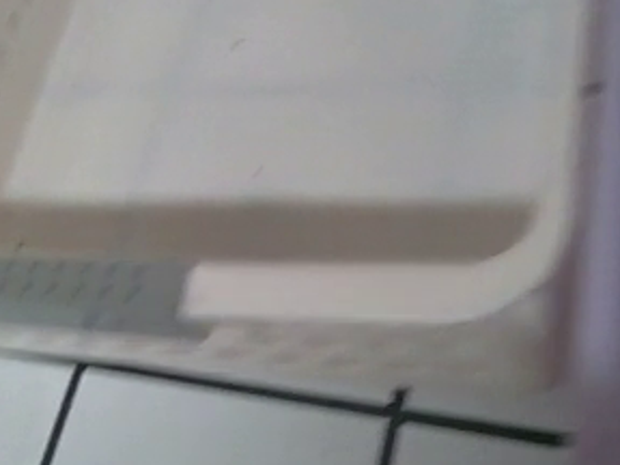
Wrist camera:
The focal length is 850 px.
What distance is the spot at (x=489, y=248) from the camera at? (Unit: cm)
Approximately 23.1 cm.

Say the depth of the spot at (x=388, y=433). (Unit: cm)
Approximately 21.6 cm.

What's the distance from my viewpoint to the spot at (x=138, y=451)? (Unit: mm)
Approximately 234 mm.

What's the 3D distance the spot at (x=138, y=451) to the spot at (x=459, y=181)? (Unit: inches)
Approximately 4.6 in.

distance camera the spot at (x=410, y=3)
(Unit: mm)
Approximately 279 mm.

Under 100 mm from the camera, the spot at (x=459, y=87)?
No.

